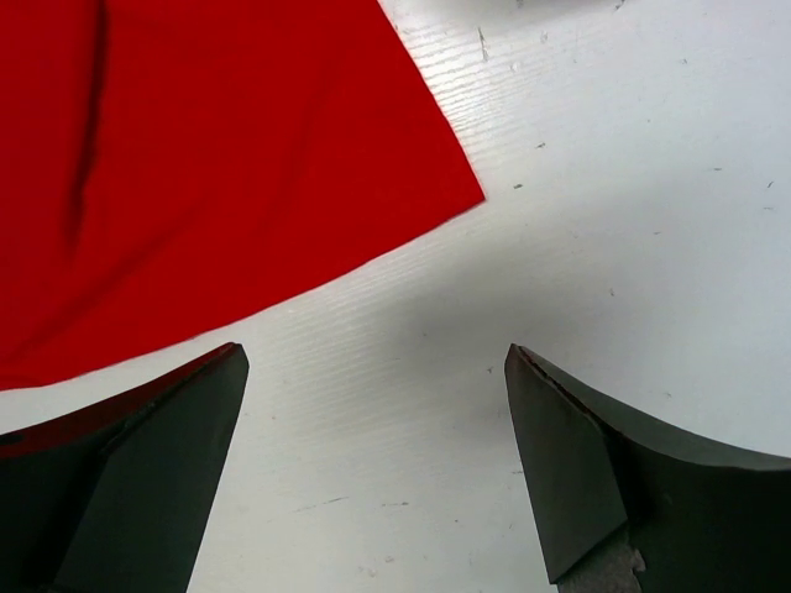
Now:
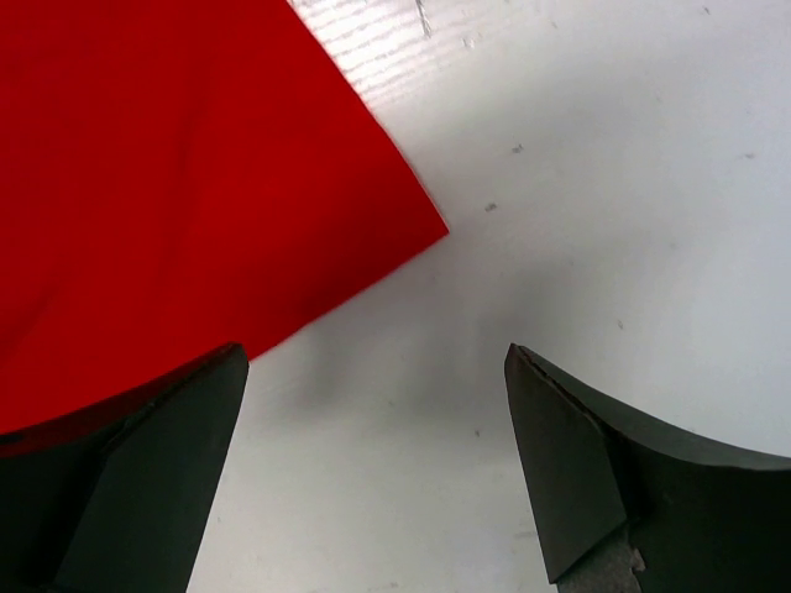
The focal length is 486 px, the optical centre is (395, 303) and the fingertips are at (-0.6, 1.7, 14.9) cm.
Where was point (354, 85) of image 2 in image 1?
[430, 88]
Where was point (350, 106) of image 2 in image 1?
[425, 101]
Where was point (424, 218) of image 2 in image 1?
[467, 187]
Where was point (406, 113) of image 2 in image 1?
[463, 111]
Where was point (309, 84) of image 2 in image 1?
[399, 84]
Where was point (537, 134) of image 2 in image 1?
[557, 135]
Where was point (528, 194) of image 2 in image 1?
[547, 179]
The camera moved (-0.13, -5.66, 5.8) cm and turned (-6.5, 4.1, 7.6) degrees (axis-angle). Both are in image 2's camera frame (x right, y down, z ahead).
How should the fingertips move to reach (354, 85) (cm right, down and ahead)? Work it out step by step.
In image 1: (430, 88)
Lens distortion: small
With the camera's turn undone = (430, 88) rotated by (6.5, -4.1, -7.6) degrees = (362, 18)
Parallax in y = 18 - 85 = -67 px
Pixels from centre = 18 - 303 = -285 px
Depth = (focal length * move down - pixels from centre * move ahead) / parallax = (486 * (-5.66) - (-285) * 5.8) / (-67) = (-2750.76 - (-1653)) / (-67) = -1097.76 / (-67) = 16.4 cm
Right of the camera = (x - centre x) * depth / focal length = (354 - 395) * 16.4 / 486 = -1.4 cm
Down from the camera = (y - centre y) * depth / focal length = (85 - 303) * 16.4 / 486 = -7.4 cm
Offset = (right, down, depth) - fingertips = (-1.4, -7.4, 16.4) - (-0.6, 1.7, 14.9) = (-0.8, -9.1, 1.5) cm
Between the fingers? no
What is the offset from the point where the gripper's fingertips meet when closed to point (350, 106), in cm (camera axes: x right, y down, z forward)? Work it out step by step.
In image 1: (425, 101)
Lens distortion: small
With the camera's turn undone = (425, 101) rotated by (6.5, -4.1, -7.6) degrees = (359, 33)
Parallax in y = 33 - 106 = -73 px
Pixels from centre = 33 - 303 = -270 px
Depth = (focal length * move down - pixels from centre * move ahead) / parallax = (486 * (-5.66) - (-270) * 5.8) / (-73) = (-2750.76 - (-1566)) / (-73) = -1184.76 / (-73) = 16.2 cm
Right of the camera = (x - centre x) * depth / focal length = (350 - 395) * 16.2 / 486 = -1.5 cm
Down from the camera = (y - centre y) * depth / focal length = (106 - 303) * 16.2 / 486 = -6.6 cm
Offset = (right, down, depth) - fingertips = (-1.5, -6.6, 16.2) - (-0.6, 1.7, 14.9) = (-0.9, -8.3, 1.3) cm
Between the fingers? no
